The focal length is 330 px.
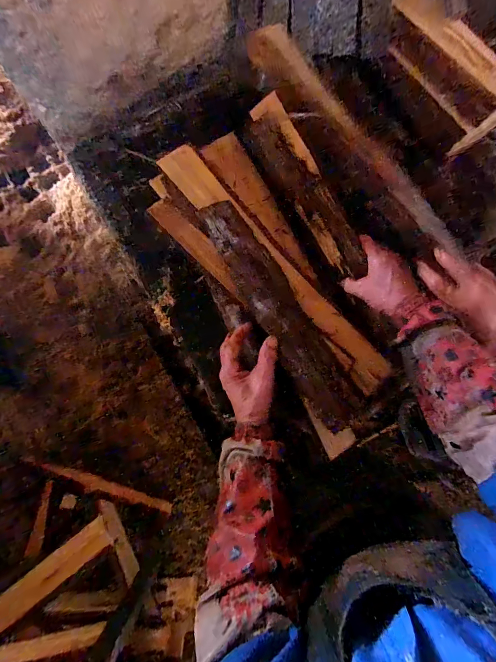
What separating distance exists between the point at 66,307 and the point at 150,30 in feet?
3.70

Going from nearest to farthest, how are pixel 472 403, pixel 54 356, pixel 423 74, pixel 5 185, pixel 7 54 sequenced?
pixel 472 403 < pixel 7 54 < pixel 423 74 < pixel 54 356 < pixel 5 185

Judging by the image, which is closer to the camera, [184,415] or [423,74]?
[423,74]

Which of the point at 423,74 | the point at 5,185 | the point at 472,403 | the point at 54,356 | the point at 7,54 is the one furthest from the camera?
the point at 5,185

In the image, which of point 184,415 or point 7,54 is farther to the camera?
point 184,415

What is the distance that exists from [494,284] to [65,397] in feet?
4.64

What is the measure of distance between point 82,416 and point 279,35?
134.2 centimetres

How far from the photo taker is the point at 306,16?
1.763 feet

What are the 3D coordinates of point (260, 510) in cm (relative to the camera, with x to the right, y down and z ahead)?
(1.6, 20.6, 38.5)

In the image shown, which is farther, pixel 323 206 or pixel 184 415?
pixel 184 415

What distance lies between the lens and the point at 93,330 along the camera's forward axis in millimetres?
1409

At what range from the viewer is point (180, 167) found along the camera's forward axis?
536 millimetres

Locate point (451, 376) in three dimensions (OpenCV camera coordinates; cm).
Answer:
(24.5, 5.4, 38.5)

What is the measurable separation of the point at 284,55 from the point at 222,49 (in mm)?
203

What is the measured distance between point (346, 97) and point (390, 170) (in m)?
0.28

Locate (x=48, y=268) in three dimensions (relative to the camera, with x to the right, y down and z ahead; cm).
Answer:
(-79.3, -25.2, 138.3)

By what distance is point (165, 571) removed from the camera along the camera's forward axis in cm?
104.7

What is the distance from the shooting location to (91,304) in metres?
1.42

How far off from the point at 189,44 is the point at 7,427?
1371mm

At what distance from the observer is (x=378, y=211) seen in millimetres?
468

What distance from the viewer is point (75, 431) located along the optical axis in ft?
4.36

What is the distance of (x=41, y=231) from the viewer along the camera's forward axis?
1.39 metres

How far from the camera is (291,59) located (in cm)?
43.2
